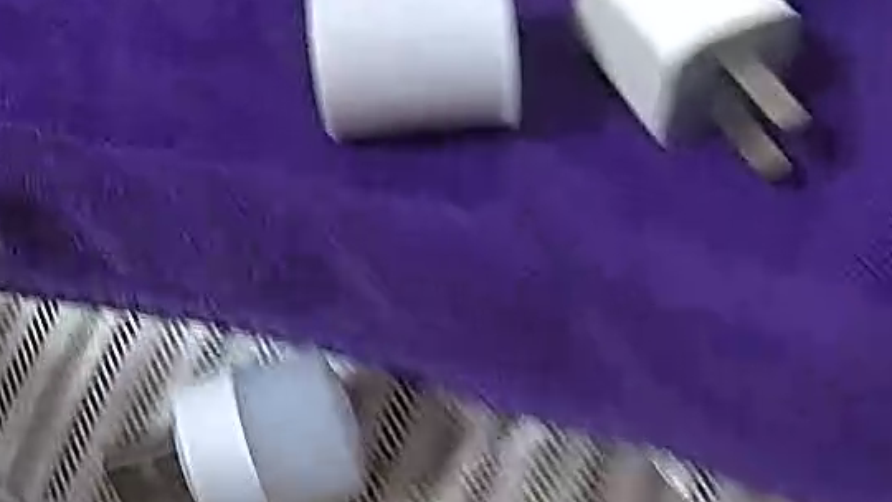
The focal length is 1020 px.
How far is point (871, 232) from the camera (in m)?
0.121
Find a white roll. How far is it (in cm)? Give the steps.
Location: (410, 47)
Endpoints: (311, 59), (518, 37)
Apparent size = sqrt((518 - 311)^2 + (59 - 37)^2) = 208 px
Physical size: about 3.2 cm
Distance = focal length * physical size / apparent size = 1020 * 3.2 / 208 = 15.7 cm
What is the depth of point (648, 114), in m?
0.158
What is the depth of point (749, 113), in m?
0.151
